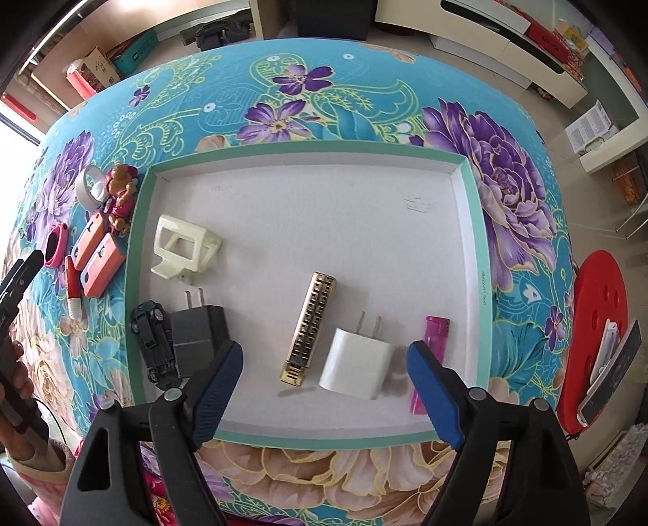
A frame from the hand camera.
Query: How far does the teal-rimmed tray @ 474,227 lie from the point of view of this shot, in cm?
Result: 17.7 cm
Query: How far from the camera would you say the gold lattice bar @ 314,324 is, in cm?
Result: 16.6 cm
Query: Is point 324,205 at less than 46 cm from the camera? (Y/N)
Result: Y
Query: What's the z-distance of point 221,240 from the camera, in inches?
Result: 7.6 in
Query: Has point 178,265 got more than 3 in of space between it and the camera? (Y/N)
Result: Y
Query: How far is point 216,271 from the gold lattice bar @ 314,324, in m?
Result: 0.093 m
